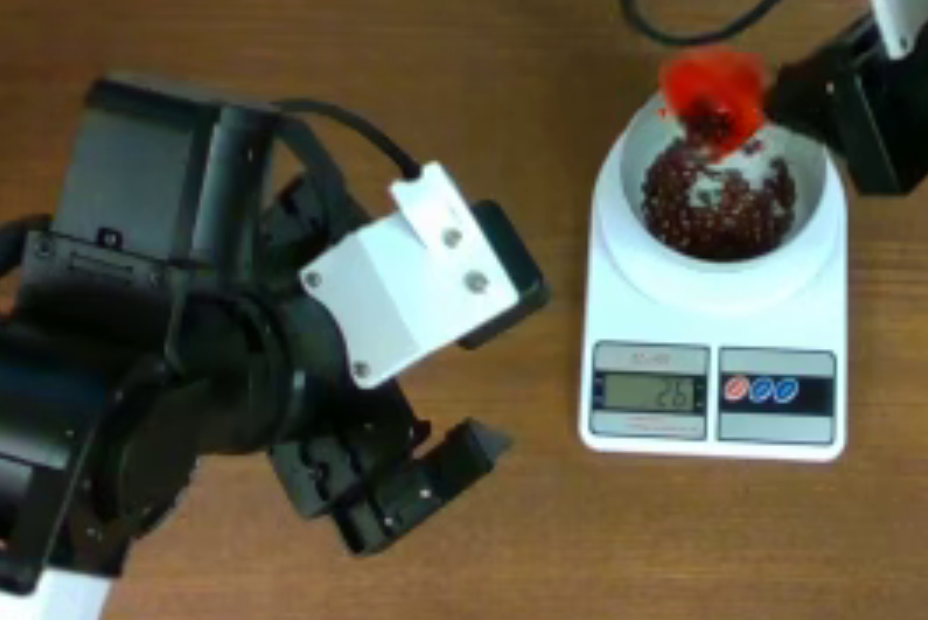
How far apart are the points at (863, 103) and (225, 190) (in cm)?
29.1
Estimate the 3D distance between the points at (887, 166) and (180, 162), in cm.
32.7
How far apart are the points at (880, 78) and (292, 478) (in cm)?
29.6
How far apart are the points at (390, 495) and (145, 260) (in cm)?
16.2
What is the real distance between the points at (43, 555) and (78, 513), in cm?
1.6
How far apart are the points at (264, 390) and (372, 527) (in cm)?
9.0
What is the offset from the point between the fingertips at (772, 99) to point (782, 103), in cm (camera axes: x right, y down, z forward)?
0.4, 0.3, -1.3
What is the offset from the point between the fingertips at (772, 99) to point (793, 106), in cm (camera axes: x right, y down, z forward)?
0.9, 0.4, -1.2
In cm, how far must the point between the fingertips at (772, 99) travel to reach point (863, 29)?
8.5
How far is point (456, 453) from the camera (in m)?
0.597
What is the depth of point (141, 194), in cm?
48.1
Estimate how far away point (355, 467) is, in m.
0.587
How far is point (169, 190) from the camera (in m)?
0.480
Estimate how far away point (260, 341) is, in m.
0.551
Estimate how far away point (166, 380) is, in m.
0.470
